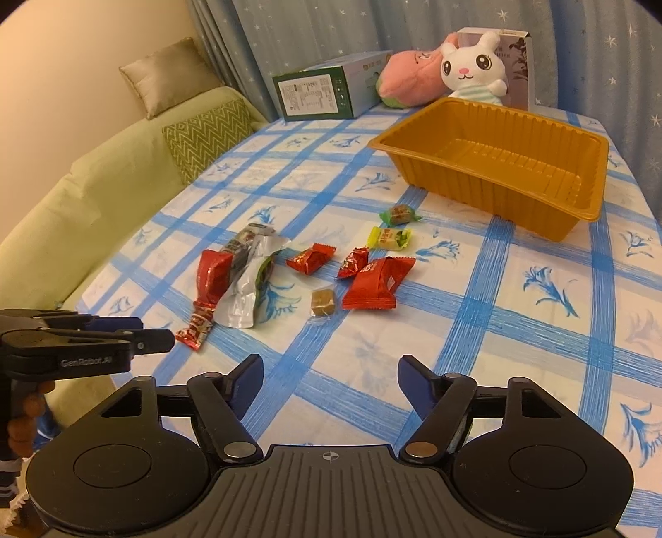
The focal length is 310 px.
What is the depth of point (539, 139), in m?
0.33
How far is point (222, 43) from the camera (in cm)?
115.9
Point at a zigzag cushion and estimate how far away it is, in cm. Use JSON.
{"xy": [196, 140], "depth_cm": 116.1}
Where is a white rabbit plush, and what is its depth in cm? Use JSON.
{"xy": [474, 71], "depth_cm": 37.7}
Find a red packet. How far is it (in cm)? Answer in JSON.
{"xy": [306, 262], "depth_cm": 30.5}
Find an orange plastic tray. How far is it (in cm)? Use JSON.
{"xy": [534, 171], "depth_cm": 33.8}
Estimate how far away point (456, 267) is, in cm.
27.5
